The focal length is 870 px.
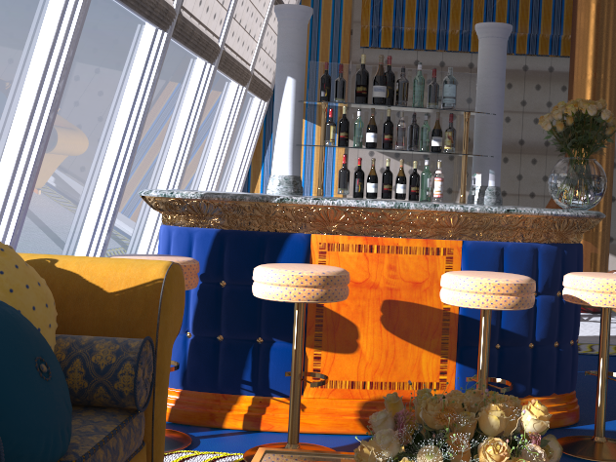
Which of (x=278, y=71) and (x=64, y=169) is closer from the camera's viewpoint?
(x=278, y=71)

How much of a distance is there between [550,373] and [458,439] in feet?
8.58

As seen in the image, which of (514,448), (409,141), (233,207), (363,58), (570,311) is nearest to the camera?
(514,448)

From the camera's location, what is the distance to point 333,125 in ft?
16.7

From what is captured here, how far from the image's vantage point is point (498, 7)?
33.2ft

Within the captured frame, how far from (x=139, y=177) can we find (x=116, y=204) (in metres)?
21.7

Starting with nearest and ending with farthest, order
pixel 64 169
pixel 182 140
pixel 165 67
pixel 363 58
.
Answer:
pixel 363 58
pixel 182 140
pixel 64 169
pixel 165 67

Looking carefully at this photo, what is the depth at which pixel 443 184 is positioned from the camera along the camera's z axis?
17.4ft

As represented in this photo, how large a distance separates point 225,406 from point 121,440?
1589 mm

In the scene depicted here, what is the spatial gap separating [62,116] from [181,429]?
22651 millimetres

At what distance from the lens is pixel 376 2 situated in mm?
10280

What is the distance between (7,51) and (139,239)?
7098 mm

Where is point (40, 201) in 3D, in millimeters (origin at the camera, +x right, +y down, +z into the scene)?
(-7508, -853, 25171)

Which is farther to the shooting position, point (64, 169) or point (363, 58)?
point (64, 169)

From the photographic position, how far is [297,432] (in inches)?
140

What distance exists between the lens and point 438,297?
397 centimetres

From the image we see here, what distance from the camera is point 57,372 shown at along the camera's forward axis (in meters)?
2.15

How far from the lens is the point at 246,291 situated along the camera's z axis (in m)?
3.95

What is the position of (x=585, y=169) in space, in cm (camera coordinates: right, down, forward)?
(134, -30, 410)

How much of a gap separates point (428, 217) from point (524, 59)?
700 centimetres

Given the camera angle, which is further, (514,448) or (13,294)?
(13,294)

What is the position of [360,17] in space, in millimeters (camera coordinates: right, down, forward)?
(640, -2609, 10458)

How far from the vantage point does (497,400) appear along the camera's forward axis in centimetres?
180
